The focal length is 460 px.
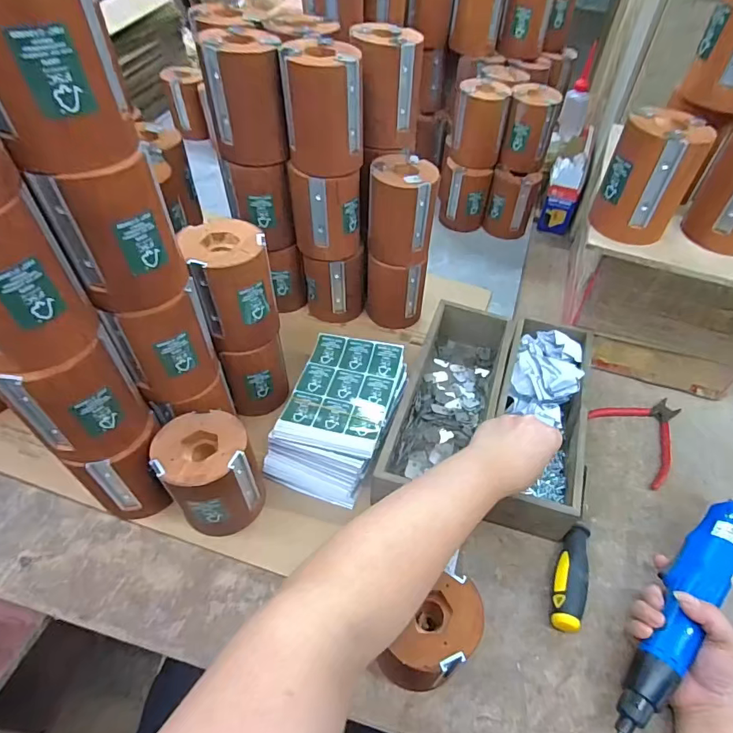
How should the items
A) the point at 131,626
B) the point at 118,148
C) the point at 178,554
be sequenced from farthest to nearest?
the point at 178,554, the point at 131,626, the point at 118,148

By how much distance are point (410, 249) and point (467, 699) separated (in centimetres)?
48.1

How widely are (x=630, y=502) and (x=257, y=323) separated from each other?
44.9 cm

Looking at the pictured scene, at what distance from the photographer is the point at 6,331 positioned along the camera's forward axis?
0.308m

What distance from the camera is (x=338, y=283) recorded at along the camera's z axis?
625 millimetres

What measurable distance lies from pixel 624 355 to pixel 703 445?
5.95 inches

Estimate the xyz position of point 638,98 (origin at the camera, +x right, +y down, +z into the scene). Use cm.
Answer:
(38.0, -36.5, 65.1)

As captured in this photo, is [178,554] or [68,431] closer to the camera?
[68,431]

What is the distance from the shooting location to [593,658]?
0.379 m

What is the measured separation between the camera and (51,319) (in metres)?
0.319

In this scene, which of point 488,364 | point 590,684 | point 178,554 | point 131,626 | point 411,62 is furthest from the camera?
point 488,364

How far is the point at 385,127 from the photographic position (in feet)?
1.820

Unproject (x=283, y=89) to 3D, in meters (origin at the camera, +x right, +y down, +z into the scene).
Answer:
(-0.077, -0.269, 0.503)

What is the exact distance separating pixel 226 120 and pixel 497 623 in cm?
56.4

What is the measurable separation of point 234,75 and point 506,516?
49.5 centimetres

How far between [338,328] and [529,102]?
446 millimetres

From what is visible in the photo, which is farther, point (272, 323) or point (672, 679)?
point (272, 323)

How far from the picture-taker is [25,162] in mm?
310

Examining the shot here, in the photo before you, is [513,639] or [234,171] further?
[234,171]

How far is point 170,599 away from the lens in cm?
41.9

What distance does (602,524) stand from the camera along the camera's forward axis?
0.467m

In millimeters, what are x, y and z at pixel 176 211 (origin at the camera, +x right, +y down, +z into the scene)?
(-202, -163, 551)

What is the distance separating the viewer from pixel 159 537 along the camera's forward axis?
462 millimetres
